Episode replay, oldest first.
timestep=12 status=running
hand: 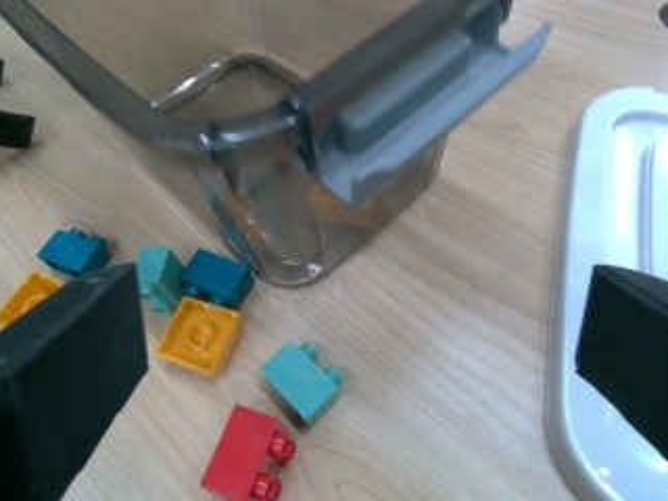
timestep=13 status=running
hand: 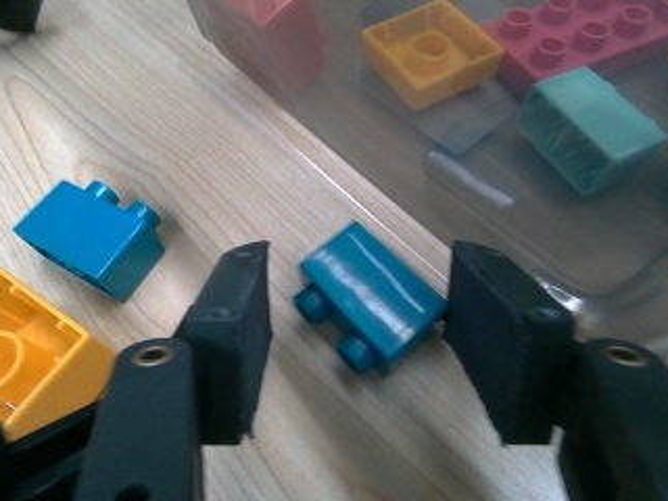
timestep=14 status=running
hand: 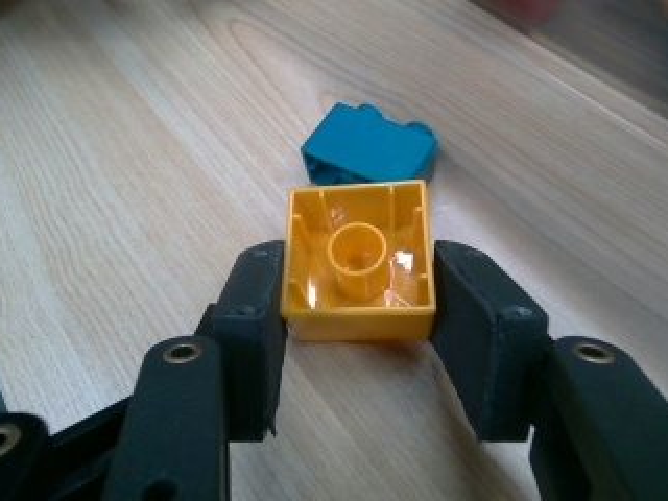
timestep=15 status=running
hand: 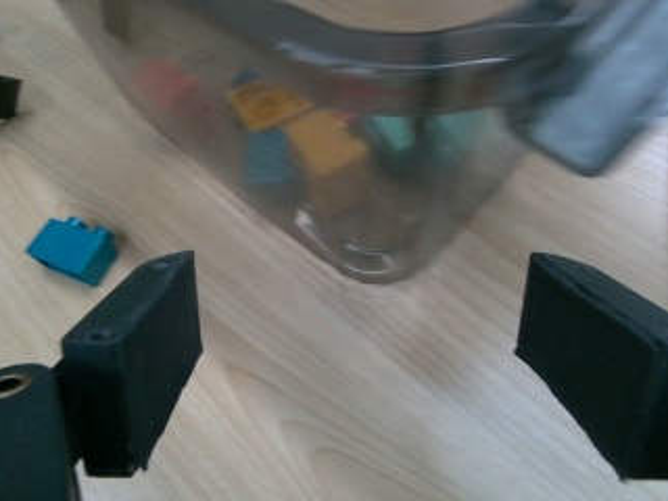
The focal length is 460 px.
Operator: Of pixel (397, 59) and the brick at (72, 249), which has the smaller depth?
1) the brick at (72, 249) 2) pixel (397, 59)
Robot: 2
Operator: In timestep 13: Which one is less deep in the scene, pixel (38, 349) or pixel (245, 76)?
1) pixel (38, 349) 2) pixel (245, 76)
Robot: 1
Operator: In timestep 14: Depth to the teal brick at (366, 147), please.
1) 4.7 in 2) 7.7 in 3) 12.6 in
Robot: 1
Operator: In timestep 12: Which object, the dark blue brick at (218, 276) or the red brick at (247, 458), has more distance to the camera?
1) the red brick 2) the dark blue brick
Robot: 2
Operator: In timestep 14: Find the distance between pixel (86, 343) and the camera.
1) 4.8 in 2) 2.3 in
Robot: 1
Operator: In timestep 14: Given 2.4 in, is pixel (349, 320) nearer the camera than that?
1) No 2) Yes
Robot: 1
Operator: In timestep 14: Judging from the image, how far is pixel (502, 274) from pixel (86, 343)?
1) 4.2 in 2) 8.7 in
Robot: 1
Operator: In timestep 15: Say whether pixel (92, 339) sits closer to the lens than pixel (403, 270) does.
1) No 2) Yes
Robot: 2
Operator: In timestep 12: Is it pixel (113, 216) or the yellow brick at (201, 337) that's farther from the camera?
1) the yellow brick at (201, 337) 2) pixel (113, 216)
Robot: 2
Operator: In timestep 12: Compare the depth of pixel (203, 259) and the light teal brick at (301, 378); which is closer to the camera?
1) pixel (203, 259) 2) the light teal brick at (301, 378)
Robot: 2
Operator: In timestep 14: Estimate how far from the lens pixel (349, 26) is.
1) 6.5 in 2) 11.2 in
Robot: 1
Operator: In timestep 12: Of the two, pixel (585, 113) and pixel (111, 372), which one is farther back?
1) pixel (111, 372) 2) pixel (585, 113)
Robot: 2
